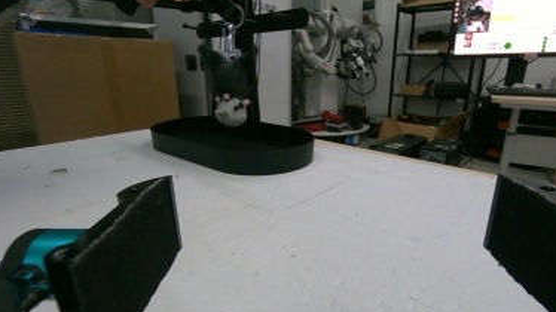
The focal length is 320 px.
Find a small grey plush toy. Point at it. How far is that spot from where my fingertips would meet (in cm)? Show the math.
Where the fingertips would meet: at (322, 199), depth ≈ 11.2 cm
Small grey plush toy: at (226, 67), depth ≈ 49.3 cm
Ahead = object depth - fingertip depth = 49.3 - 11.2 = 38.1 cm
Right of the fingertips ≈ -11.6 cm
Down from the fingertips ≈ -17.4 cm
Total distance = √(ahead² + right² + down²) = √(38.1² + (-11.6)² + (-17.4)²) = 43.5 cm
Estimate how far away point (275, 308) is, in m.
0.19
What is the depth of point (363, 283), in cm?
20.7
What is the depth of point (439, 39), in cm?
280.7
